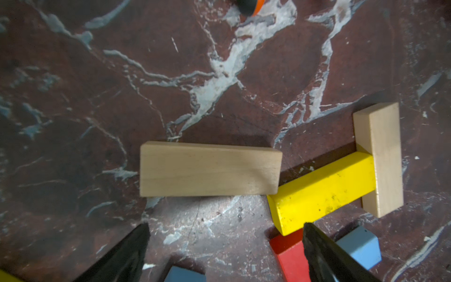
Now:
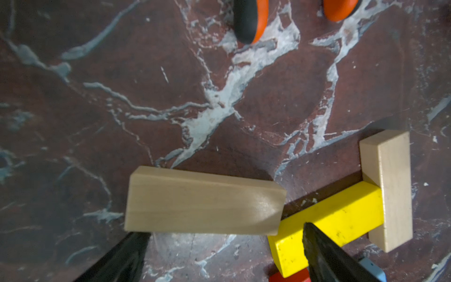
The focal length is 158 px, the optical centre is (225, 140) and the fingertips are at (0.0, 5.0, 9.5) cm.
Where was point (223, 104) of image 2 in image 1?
[227, 73]
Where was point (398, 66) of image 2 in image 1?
[389, 43]
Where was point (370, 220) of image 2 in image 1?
[363, 185]
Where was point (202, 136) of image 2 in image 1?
[208, 103]
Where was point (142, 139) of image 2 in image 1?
[154, 104]
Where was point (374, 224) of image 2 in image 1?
[367, 189]
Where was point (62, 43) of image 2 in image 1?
[85, 13]
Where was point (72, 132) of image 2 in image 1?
[93, 95]
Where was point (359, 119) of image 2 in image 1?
[353, 92]
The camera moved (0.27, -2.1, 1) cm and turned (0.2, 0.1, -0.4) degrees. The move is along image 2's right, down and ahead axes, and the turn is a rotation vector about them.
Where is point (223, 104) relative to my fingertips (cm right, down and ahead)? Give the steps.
Same point in image 1: (227, 73)
Lens distortion: small, but non-square pixels can throw off triangulation
Depth by eye ~ 9.7 cm
Right of the camera = (x - centre x) * depth / focal length = (223 - 225) * 9.7 / 158 = -0.1 cm
Down from the camera = (y - centre y) * depth / focal length = (104 - 140) * 9.7 / 158 = -2.2 cm
Offset = (right, down, depth) - fingertips = (-0.1, -2.2, 9.7) - (0.0, 5.0, 9.5) = (-0.1, -7.2, 0.2) cm
Between the fingers? no
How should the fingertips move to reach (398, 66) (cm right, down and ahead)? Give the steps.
Same point in image 1: (389, 43)
Lens distortion: small
Corrected for the turn = (389, 43) rotated by (-0.2, -0.1, 0.4) degrees = (389, 45)
Disparity in y = 45 - 66 = -21 px
Pixels from centre = 45 - 140 = -95 px
Depth = (focal length * move down - pixels from centre * move ahead) / disparity = (158 * (-2.1) - (-95) * 1) / (-21) = (-331.8 - (-95)) / (-21) = -236.8 / (-21) = 11.3 cm
Right of the camera ~ 12.4 cm
Down from the camera ~ -5.0 cm
Offset = (right, down, depth) - fingertips = (12.4, -5.0, 11.3) - (0.0, 5.0, 9.5) = (12.4, -10.0, 1.8) cm
Between the fingers? no
